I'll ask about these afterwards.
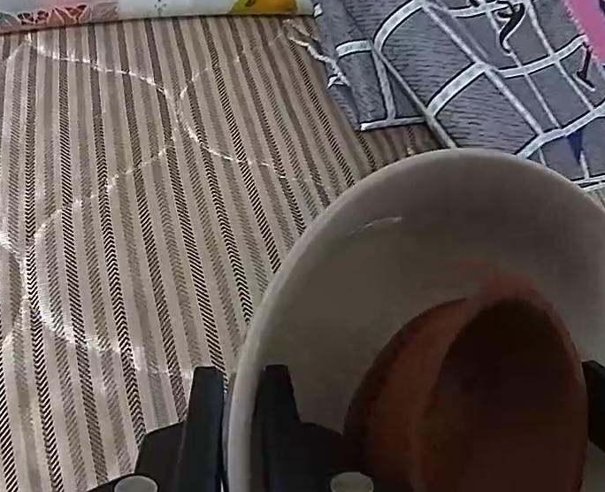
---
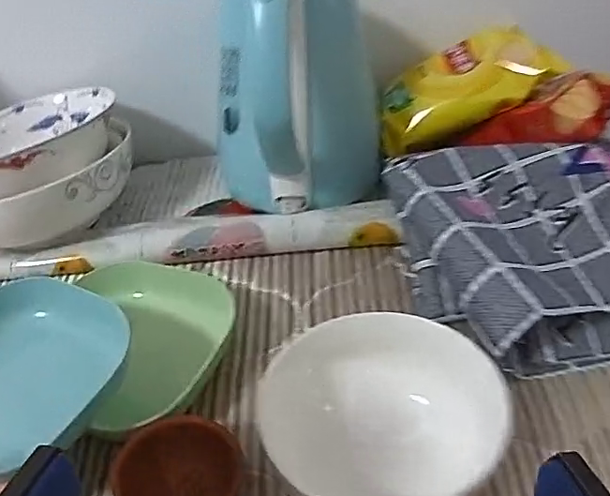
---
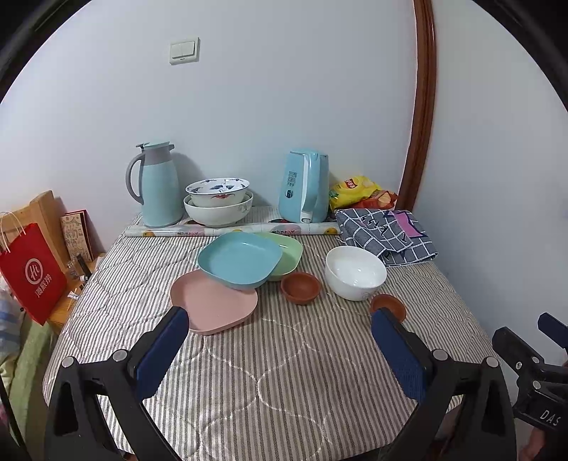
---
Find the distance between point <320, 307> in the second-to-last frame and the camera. roughly 38.3 cm
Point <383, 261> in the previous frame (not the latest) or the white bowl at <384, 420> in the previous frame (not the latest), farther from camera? point <383, 261> in the previous frame (not the latest)
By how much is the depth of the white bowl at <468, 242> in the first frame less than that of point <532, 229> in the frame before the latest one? 21.8 cm
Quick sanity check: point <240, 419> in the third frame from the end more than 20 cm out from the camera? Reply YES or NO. NO
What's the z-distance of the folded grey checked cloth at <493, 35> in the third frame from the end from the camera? roughly 26.2 cm
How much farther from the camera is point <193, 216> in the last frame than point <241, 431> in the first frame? 38.7 cm
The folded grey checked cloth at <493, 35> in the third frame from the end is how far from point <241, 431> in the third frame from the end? roughly 24.7 cm
